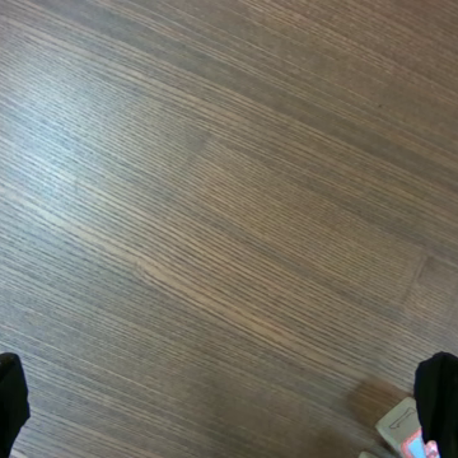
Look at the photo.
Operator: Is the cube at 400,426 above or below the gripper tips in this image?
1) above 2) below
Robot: 2)
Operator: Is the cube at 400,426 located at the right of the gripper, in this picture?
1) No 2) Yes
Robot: 2)
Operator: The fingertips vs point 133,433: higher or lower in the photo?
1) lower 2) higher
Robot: 2)
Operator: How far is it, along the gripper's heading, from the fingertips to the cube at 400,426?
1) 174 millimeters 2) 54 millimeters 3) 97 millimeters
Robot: 3)
